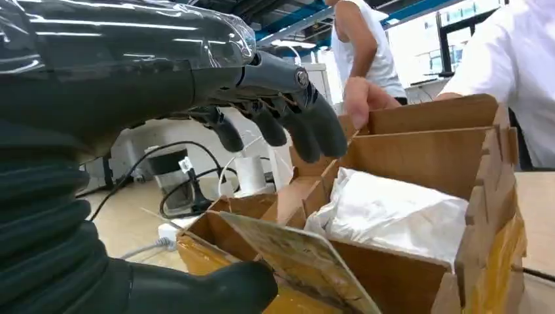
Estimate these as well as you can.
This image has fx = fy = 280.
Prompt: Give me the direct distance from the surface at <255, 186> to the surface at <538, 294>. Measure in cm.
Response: 39.3

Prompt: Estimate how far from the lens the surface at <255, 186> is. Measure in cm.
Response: 51.3

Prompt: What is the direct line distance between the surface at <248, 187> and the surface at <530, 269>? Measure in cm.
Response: 39.3

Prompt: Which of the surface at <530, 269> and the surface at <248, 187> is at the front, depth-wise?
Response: surface at <530, 269>

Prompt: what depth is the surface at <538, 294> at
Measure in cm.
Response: 19.9

